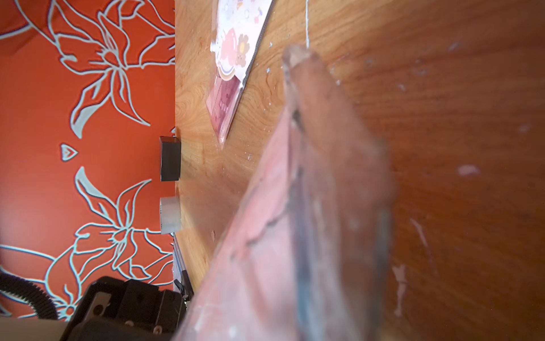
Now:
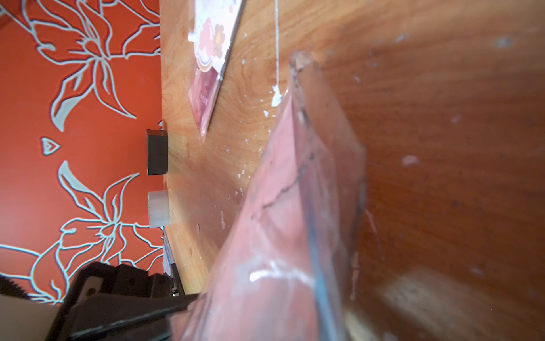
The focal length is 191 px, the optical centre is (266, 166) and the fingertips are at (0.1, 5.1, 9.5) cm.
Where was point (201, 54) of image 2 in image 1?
[223, 63]
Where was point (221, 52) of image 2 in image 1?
[245, 62]
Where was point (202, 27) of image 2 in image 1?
[225, 37]
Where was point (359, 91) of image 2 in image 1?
[404, 99]
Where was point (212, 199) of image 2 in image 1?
[230, 205]
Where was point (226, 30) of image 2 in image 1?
[251, 40]
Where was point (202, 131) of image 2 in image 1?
[221, 138]
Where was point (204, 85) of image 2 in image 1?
[225, 94]
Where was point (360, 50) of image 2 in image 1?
[406, 58]
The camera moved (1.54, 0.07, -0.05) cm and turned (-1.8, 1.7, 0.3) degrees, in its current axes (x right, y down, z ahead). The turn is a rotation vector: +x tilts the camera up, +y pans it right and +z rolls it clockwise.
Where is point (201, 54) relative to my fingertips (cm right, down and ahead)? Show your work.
Match in image 1: (223, 63)
Lens distortion: small
Without the rotation = (223, 63) rotated by (1.8, -1.7, -0.3) degrees = (216, 55)
Shift in x = 216 - 201 = 15 px
Pixels from centre = 216 - 266 = -50 px
Depth = (focal length · move right - pixels from centre · move ahead) / shift = (191 · 1.54 - (-50) · (-0.05)) / 15 = (294.14 - 2.5) / 15 = 291.64 / 15 = 19.4 cm
Right of the camera ≈ -6.6 cm
Down from the camera ≈ -10.5 cm
From the fingertips = (right, down, depth) - fingertips = (-6.6, -10.5, 19.4) - (0.1, 5.1, 9.5) = (-6.7, -15.6, 9.9) cm
Between the fingers? no
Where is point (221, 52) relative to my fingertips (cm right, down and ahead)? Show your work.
Match in image 1: (245, 62)
Lens distortion: small
Without the rotation = (245, 62) rotated by (1.8, -1.7, -0.3) degrees = (238, 54)
Shift in x = 238 - 221 = 17 px
Pixels from centre = 238 - 266 = -28 px
Depth = (focal length · move right - pixels from centre · move ahead) / shift = (191 · 1.54 - (-28) · (-0.05)) / 17 = (294.14 - 1.4) / 17 = 292.74 / 17 = 17.2 cm
Right of the camera ≈ -4.0 cm
Down from the camera ≈ -9.5 cm
From the fingertips = (right, down, depth) - fingertips = (-4.0, -9.5, 17.2) - (0.1, 5.1, 9.5) = (-4.1, -14.6, 7.7) cm
Between the fingers? no
